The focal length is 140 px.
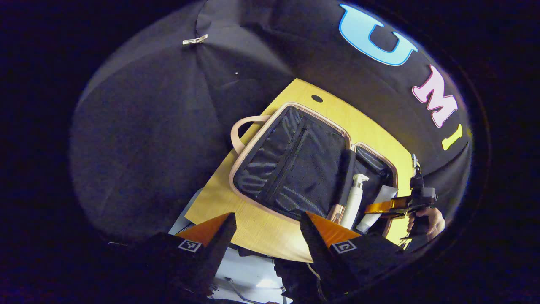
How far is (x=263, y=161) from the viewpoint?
0.975ft

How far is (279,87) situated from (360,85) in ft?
1.28

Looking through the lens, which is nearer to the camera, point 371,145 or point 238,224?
point 238,224

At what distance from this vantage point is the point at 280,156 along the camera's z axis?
316mm

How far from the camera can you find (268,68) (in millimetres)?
489

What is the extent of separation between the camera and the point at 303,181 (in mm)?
302

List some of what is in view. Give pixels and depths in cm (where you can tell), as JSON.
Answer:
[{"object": "white tube", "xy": [386, 194]}, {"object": "yellow table", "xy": [366, 127], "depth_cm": 55.3}, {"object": "suitcase", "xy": [295, 165], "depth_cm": 31.6}, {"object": "white pump bottle", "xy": [353, 199]}]

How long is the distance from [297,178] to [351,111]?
1.750 feet

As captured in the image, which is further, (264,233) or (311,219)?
(264,233)

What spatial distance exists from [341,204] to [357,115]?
53.9 cm

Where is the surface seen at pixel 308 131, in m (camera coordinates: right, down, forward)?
(0.097, -0.071, 0.362)

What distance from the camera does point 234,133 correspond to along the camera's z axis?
30.5 cm

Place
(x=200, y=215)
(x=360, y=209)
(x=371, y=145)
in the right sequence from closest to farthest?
(x=200, y=215), (x=360, y=209), (x=371, y=145)

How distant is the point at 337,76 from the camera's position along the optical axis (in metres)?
0.43

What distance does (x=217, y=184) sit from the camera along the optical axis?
0.29 metres

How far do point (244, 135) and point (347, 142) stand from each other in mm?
299

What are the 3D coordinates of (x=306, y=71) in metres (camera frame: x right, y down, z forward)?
(0.144, -0.413, 0.481)

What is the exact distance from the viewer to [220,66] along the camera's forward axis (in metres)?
0.41
